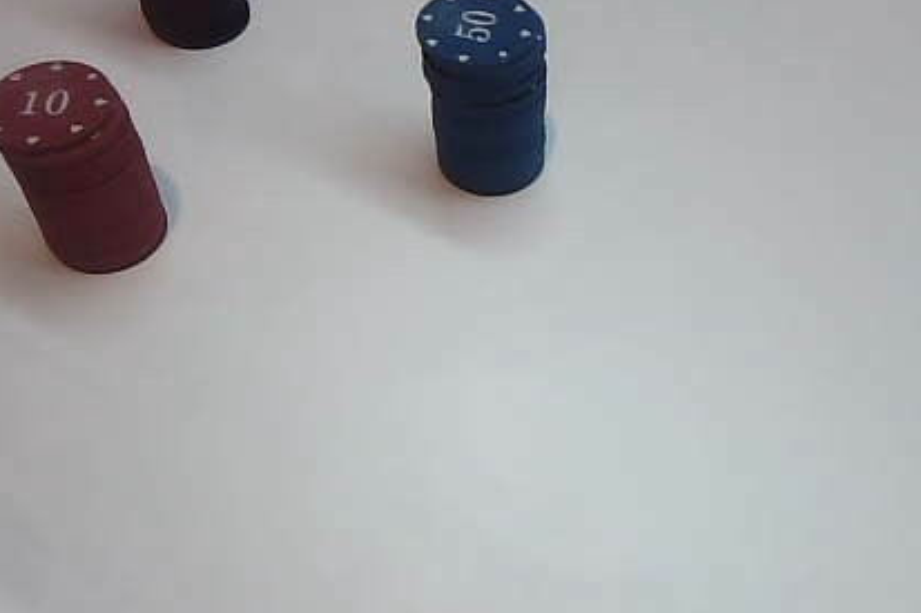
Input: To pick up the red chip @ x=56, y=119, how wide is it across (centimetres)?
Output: 3.8 centimetres
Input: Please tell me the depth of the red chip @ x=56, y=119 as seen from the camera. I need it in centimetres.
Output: 30.0 centimetres
